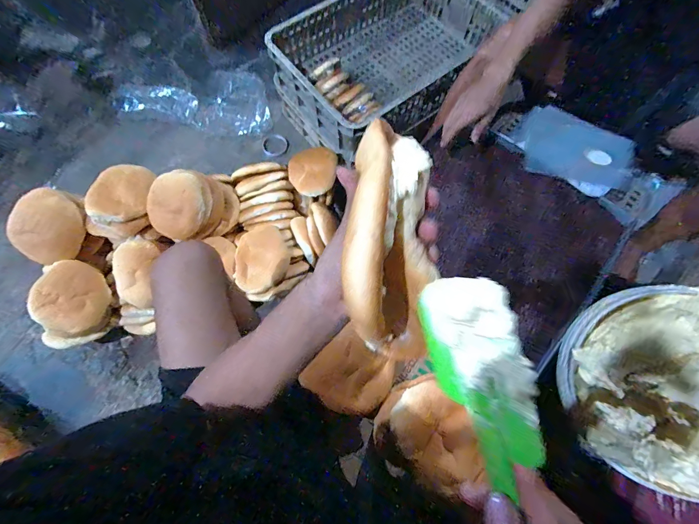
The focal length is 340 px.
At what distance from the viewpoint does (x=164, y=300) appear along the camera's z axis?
52.6cm

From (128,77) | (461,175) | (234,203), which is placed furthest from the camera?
(128,77)

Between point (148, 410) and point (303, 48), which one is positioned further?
point (303, 48)

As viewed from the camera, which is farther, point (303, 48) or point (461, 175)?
point (303, 48)

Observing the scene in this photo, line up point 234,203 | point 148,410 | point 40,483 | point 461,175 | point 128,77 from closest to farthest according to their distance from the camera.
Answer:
point 40,483 → point 148,410 → point 461,175 → point 234,203 → point 128,77

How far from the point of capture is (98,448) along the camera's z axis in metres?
0.28

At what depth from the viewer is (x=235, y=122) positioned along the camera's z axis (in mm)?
1256

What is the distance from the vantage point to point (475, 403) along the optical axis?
0.17 m

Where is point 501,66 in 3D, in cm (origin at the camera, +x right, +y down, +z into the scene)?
(31.7, -40.7, 70.1)

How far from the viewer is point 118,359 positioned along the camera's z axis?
970 mm

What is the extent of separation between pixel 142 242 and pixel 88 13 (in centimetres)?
76.6

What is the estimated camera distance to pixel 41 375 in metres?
0.91

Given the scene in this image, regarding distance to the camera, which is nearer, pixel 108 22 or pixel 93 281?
pixel 93 281

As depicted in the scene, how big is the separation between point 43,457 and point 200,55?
4.538 ft

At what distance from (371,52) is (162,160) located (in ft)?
2.76

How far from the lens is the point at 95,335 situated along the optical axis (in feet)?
2.92

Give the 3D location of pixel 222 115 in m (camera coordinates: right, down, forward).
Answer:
(-0.471, -0.544, 1.252)

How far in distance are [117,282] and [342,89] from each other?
0.82m

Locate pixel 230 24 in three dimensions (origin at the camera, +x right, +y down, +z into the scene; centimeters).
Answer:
(-41.7, -83.8, 118.7)

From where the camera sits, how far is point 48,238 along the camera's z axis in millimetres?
915

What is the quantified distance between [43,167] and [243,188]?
2.918ft

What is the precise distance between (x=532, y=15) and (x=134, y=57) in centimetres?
125.8

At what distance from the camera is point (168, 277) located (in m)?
0.53
